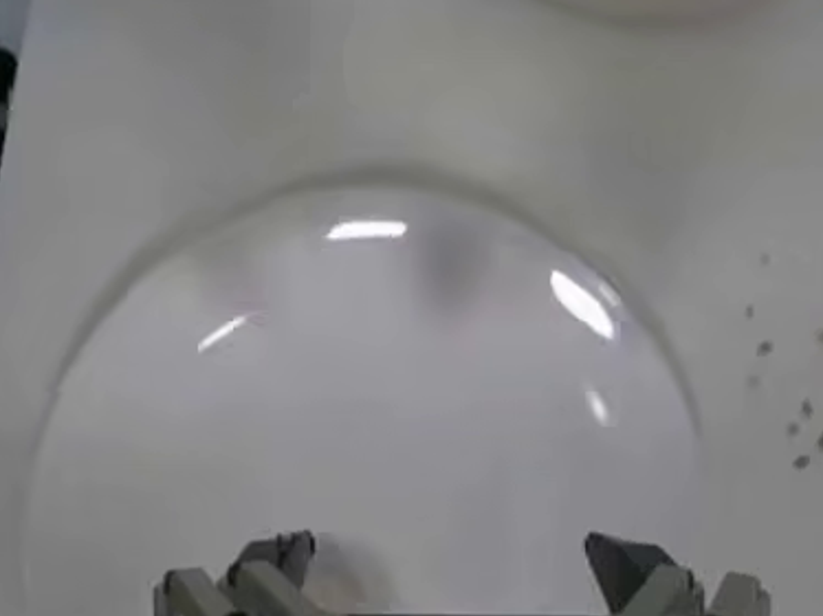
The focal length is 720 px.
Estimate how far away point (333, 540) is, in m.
0.350
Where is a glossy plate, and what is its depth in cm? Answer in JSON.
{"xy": [372, 375], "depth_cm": 35.9}
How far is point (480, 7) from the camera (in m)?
0.393
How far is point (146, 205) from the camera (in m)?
0.359
